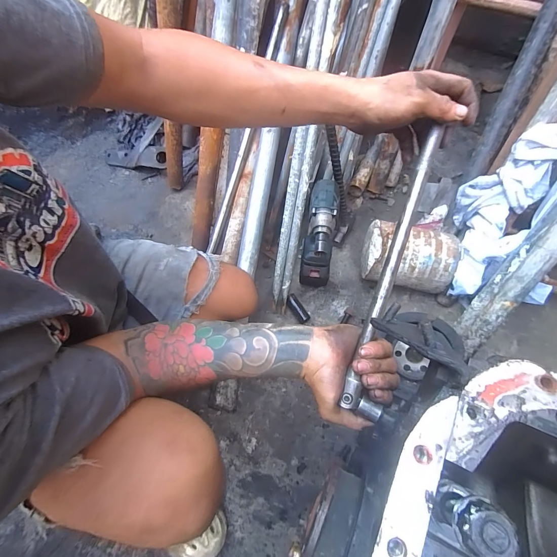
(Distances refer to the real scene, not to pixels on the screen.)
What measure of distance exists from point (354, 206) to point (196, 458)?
80.9cm

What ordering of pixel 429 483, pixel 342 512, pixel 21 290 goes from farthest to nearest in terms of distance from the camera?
pixel 342 512
pixel 21 290
pixel 429 483

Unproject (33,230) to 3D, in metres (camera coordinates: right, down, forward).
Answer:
(-0.210, -0.041, 0.264)

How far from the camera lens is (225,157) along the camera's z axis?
804mm

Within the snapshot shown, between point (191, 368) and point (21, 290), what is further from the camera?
point (191, 368)

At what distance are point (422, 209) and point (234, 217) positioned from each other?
558 mm

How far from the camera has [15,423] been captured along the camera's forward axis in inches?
7.99

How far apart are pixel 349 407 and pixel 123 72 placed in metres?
0.399

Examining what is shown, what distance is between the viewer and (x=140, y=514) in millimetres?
262

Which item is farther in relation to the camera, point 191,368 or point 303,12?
point 303,12

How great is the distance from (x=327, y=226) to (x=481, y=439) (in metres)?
0.448

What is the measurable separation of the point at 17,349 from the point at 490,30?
167.5 centimetres

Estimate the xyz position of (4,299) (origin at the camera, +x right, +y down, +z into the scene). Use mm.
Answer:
(-195, 15, 219)

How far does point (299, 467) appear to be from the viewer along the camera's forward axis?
2.151 feet

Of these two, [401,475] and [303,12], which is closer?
[401,475]

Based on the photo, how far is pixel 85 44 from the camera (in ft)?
0.817

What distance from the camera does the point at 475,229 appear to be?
683mm

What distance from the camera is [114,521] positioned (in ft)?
0.866

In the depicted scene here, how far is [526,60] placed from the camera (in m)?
0.660

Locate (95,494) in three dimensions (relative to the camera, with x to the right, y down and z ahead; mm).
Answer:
(-157, 187, 265)

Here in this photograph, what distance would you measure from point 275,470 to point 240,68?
709 millimetres

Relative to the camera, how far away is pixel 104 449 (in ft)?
0.922

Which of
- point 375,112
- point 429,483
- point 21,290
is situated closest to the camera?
point 429,483
